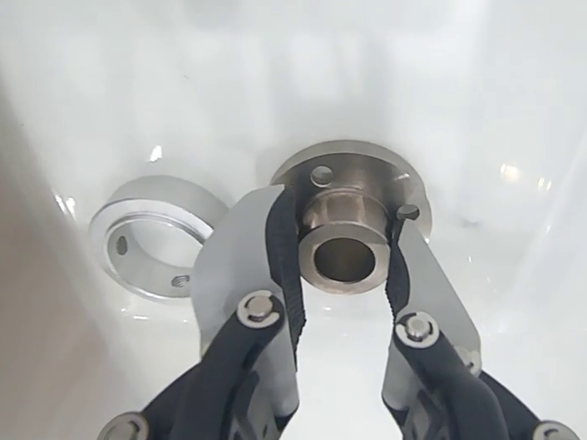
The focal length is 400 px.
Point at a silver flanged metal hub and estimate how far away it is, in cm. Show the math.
Location: (352, 187)
Endpoints: (333, 142), (380, 283)
Size in the image = sqrt((380 - 333)^2 + (283 - 142)^2) = 149 px
Real size ≈ 4.7 cm
Depth = focal length * real size / size in the image = 400 * 4.7 / 149 = 12.6 cm
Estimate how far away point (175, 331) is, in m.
0.170
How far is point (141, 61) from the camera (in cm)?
10.5
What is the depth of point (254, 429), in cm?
8.0
